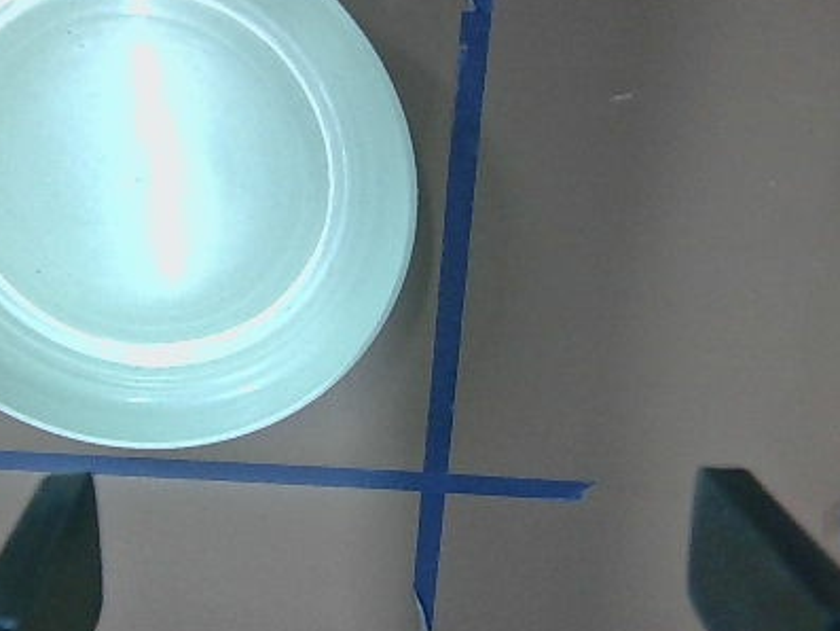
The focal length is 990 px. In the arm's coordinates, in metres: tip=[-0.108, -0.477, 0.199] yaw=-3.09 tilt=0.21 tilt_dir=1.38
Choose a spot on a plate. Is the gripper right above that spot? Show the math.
Plate: pixel (128, 183)
Spot straight below the gripper: (394, 153)
Offset right in the image ≈ -0.094 m
Offset up in the image ≈ -0.015 m
Image right, in the arm's axes = (cos(yaw), sin(yaw)) = (cos(-3.09), sin(-3.09)) = (-0.999, -0.052)
Image up, in the arm's axes = (-sin(yaw), cos(yaw)) = (0.052, -0.999)
Move = offset right × image right + offset up × image up = -0.094 × (-0.999, -0.052) + (-0.015) × (0.052, -0.999) = (0.093, 0.020) m
Goal = tip + move = (-0.108, -0.477) + (0.093, 0.020) = (-0.015, -0.457) m
Length of the move = √(0.093² + 0.020²) = 0.095 m
Lined up (within 0.02 m)? 0.095 ≥ 0.02, so no
